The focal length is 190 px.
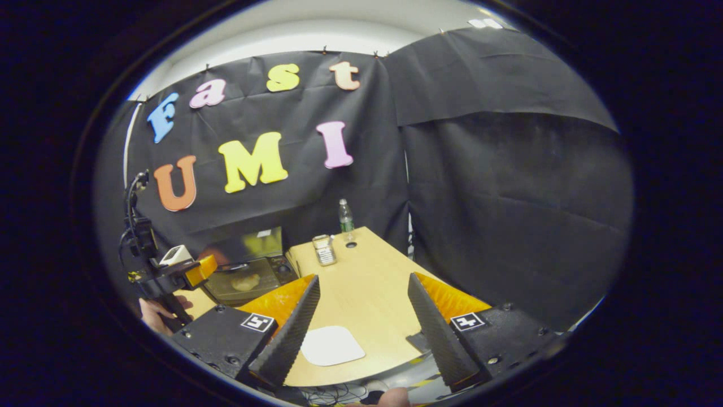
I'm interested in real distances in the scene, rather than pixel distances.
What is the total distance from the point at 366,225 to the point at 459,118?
89.8 cm

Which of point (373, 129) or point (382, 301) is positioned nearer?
point (382, 301)

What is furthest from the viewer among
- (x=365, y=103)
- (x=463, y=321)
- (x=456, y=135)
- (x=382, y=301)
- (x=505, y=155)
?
(x=365, y=103)

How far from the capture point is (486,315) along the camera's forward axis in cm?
6.1

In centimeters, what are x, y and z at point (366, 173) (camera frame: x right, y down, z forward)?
(2.8, -24.0, 109.5)

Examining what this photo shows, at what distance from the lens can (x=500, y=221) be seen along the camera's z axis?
2.245 ft

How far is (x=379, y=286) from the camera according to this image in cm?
51.1

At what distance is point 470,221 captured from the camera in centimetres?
84.3

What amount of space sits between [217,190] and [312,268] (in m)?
0.675

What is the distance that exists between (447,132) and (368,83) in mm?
674

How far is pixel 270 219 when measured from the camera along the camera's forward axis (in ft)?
2.829

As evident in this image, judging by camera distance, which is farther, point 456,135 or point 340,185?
point 340,185

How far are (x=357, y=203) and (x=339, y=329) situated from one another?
824 millimetres

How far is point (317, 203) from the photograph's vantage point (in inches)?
38.33

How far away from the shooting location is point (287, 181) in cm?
89.0

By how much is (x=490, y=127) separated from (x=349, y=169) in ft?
2.672

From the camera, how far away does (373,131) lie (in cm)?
106.4

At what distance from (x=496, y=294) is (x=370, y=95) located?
163.3 cm

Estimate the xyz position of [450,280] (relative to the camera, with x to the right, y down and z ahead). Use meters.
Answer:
(0.585, 0.545, 1.010)

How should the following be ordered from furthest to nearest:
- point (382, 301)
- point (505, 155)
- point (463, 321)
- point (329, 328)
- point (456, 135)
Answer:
1. point (456, 135)
2. point (505, 155)
3. point (382, 301)
4. point (329, 328)
5. point (463, 321)

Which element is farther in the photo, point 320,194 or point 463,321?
point 320,194

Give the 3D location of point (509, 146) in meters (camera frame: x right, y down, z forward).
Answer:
(0.654, -0.309, 0.554)

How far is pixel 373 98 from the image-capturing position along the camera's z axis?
102.2 cm
